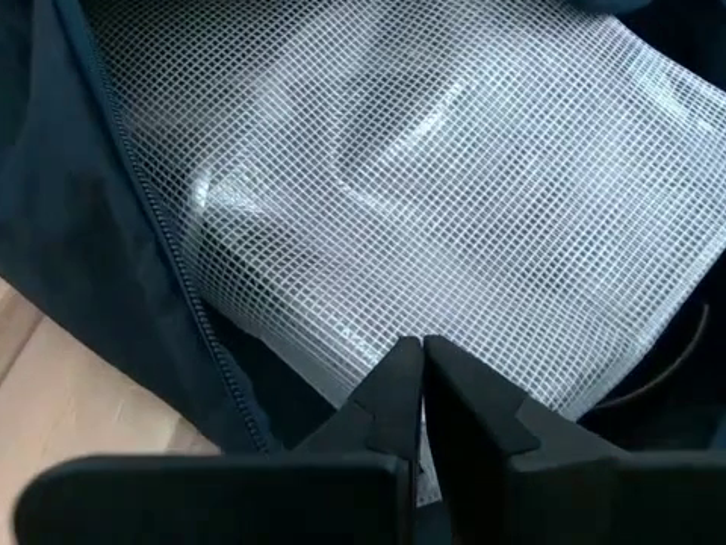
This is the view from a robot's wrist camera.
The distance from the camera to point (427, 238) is 16.5cm.
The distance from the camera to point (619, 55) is 19.3cm.
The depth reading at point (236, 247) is 15.8cm.
